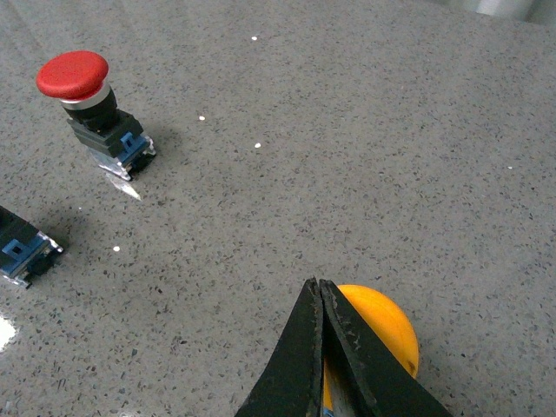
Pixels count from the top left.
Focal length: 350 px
At what distance from the camera does the yellow cap seen at 383,325 appear?
101 millimeters
At what distance from the camera does point 261,338 appear?
182 millimeters
At what distance from the camera does point 98,354 appear?
181 millimeters
At what distance from the camera does point 316,36 appear?
330 millimeters
At what distance from the camera does point 310,380 appear?
63 millimeters
